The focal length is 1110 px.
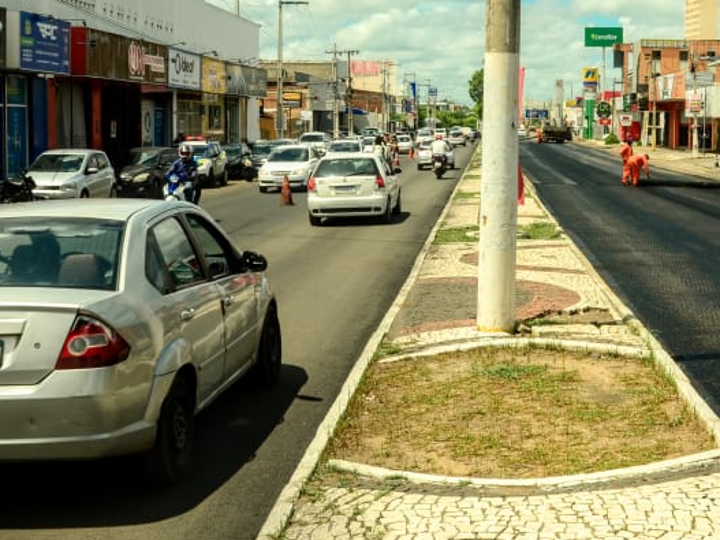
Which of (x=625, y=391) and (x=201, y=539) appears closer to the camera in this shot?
(x=201, y=539)

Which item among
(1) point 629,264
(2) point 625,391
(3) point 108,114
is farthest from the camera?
(3) point 108,114

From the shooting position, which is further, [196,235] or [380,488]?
[196,235]

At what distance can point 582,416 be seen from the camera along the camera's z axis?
773 cm

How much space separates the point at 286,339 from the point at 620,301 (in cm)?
425

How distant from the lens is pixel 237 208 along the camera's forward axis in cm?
3010

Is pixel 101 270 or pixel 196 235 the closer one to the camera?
pixel 101 270

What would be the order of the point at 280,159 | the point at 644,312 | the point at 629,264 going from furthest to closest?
1. the point at 280,159
2. the point at 629,264
3. the point at 644,312

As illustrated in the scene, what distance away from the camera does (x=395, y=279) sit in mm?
15799

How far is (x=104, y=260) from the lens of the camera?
258 inches

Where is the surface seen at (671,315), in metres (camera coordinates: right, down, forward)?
(3.53, 0.52, 12.35)

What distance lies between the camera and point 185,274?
7.29 metres

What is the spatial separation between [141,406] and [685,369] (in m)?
5.15

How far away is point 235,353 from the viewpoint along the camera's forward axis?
315 inches

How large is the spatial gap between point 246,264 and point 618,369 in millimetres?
3224

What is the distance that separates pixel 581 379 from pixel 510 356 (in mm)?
1049

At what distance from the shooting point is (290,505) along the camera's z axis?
19.8 feet

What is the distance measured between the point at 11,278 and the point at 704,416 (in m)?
4.53

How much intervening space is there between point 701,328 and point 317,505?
663 cm

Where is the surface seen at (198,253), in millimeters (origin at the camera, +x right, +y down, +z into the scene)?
(-1075, -115, 7673)

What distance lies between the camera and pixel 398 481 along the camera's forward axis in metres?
6.44

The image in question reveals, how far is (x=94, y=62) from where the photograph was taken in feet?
137

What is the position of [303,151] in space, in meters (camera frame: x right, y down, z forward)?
(-1.85, -4.03, 37.83)
